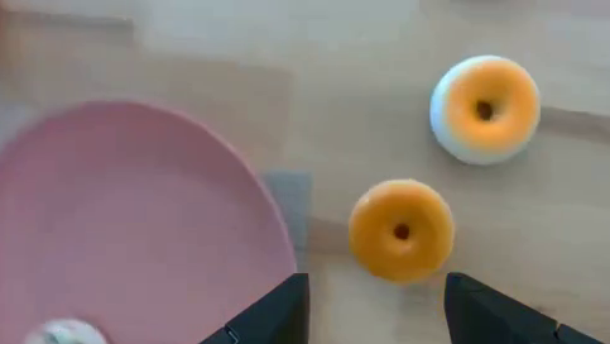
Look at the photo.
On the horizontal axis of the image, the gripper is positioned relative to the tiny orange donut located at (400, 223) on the left.
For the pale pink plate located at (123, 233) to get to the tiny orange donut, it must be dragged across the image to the right.
